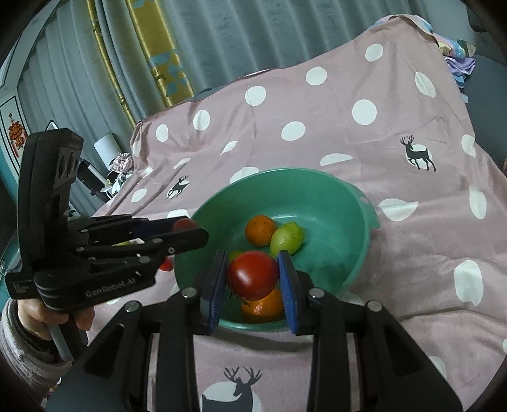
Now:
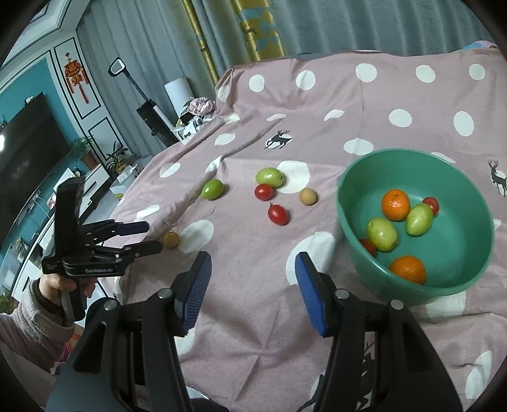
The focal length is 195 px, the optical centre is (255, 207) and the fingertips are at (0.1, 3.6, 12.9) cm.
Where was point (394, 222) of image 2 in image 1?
[262, 248]
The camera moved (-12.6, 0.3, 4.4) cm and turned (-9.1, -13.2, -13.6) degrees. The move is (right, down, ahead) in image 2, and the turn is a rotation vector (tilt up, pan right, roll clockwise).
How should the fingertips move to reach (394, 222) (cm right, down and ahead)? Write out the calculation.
Same point in image 1: (262, 248)
Lens distortion: too large to triangulate
Depth by eye ≈ 21.4 cm
Right of the camera ≈ 19.0 cm
Down from the camera ≈ 2.1 cm
From the fingertips = (right, down, depth) - fingertips = (19.0, 2.1, 21.4) - (0.1, 3.6, 12.9) = (18.9, -1.5, 8.5) cm
Between the fingers? no
